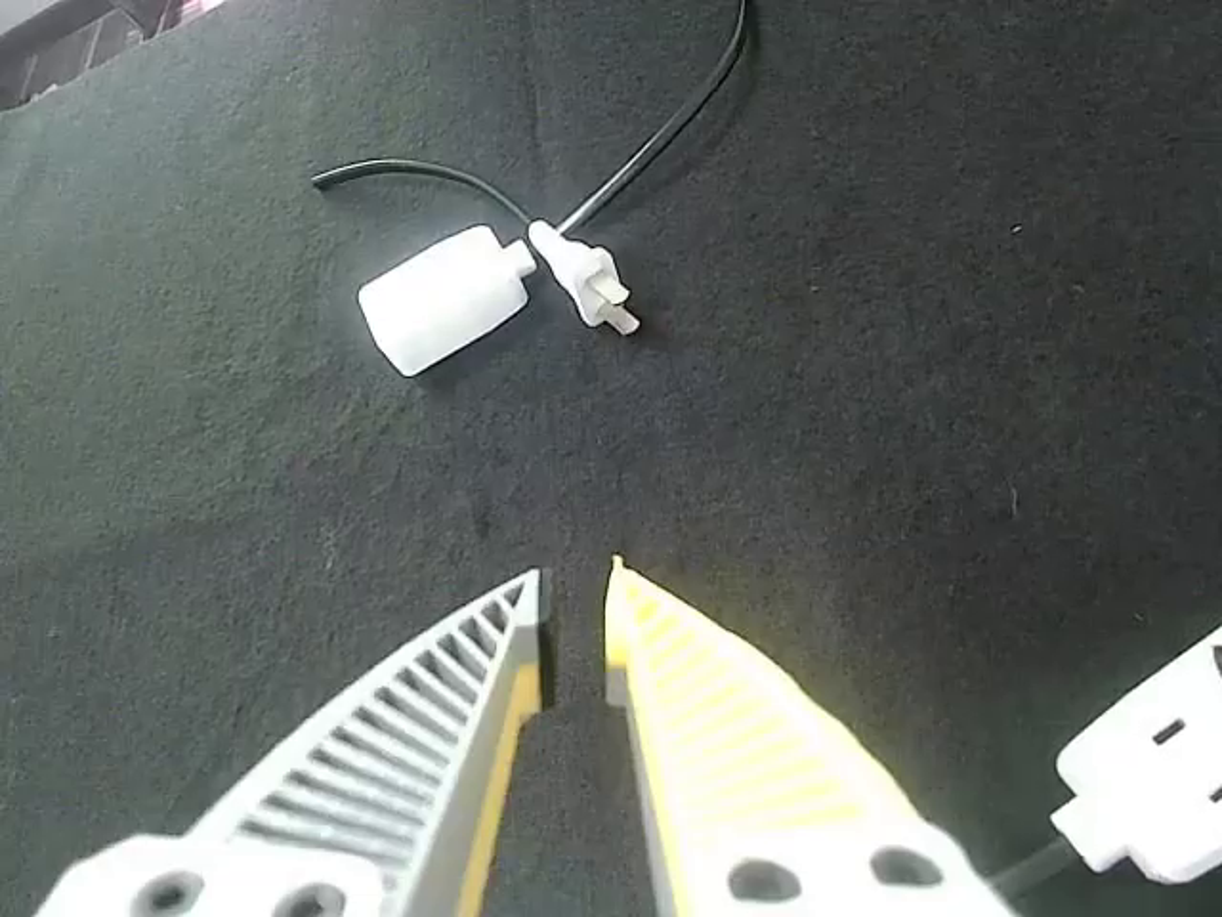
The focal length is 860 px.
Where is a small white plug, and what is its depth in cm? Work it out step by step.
Position in the image: (583, 268)
Endpoints: (565, 289), (611, 258)
Size in pixels = sqrt((611 - 565)**2 + (289 - 258)**2) = 55 px
Actual size ~ 1.7 cm
Distance from the camera = focal length * actual size / size in pixels = 860 * 1.7 / 55 = 26.6 cm
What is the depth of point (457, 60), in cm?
38.4
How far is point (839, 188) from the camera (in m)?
0.273
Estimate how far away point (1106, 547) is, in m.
0.200
